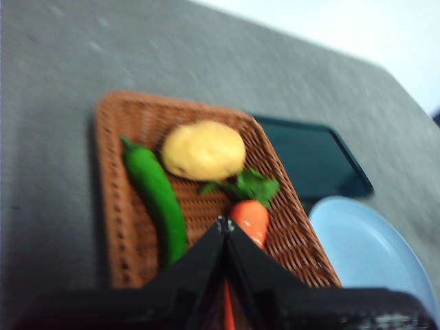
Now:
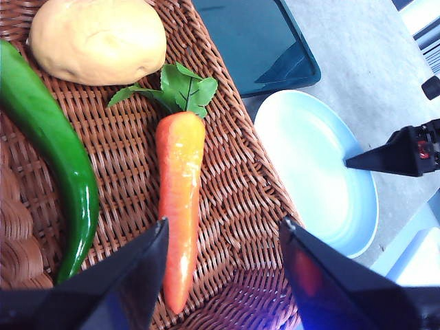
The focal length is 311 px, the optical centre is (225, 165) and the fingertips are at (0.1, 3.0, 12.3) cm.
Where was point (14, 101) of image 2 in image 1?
[147, 182]
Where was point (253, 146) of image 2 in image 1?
[306, 232]
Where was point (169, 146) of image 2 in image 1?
[240, 223]
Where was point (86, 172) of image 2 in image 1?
[182, 233]
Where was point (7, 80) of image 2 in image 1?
[145, 170]
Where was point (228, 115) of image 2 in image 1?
[287, 208]
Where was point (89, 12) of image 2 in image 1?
[201, 134]
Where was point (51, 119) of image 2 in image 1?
[167, 195]
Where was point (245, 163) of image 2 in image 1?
[299, 246]
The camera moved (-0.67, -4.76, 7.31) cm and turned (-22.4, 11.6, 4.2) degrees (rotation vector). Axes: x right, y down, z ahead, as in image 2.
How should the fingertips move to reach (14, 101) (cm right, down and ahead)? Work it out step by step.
Same point in image 1: (147, 182)
Lens distortion: small
Without the rotation = (147, 182) rotated by (22.4, -11.6, -4.2) degrees = (65, 62)
Disparity in x = 65 − 14 = 51 px
Pixels from centre = 65 − 225 = -160 px
Depth = (focal length × move right − pixels from centre × move ahead) ÷ disparity = (311 × (-0.67) − (-160) × 7.31) ÷ 51 = (-208.37 − (-1169.6)) ÷ 51 = 961.23 ÷ 51 = 18.8 cm
Right of the camera = (x − centre x) × depth ÷ focal length = (14 − 225) × 18.8 ÷ 311 = -12.8 cm
Down from the camera = (y − centre y) × depth ÷ focal length = (101 − 165) × 18.8 ÷ 311 = -3.9 cm
From the fingertips = (right, down, depth) − fingertips = (-12.8, -3.9, 18.8) − (0.1, 3.0, 12.3) = (-12.9, -6.9, 6.5) cm
Would the fingertips close on that exact spot? no
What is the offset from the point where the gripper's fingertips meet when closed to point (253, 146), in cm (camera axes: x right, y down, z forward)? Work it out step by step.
Same point in image 1: (306, 232)
Lens distortion: small
Without the rotation = (306, 232) rotated by (22.4, -11.6, -4.2) degrees = (240, 105)
Disparity in y = 105 − 146 = -41 px
Pixels from centre = 105 − 165 = -60 px
Depth = (focal length × move down − pixels from centre × move ahead) ÷ disparity = (311 × (-4.76) − (-60) × 7.31) ÷ (-41) = (-1480.36 − (-438.6)) ÷ (-41) = -1041.76 ÷ (-41) = 25.4 cm
Right of the camera = (x − centre x) × depth ÷ focal length = (253 − 225) × 25.4 ÷ 311 = 2.3 cm
Down from the camera = (y − centre y) × depth ÷ focal length = (146 − 165) × 25.4 ÷ 311 = -1.6 cm
From the fingertips = (right, down, depth) − fingertips = (2.3, -1.6, 25.4) − (0.1, 3.0, 12.3) = (2.2, -4.6, 13.1) cm
Would the fingertips close on that exact spot? no
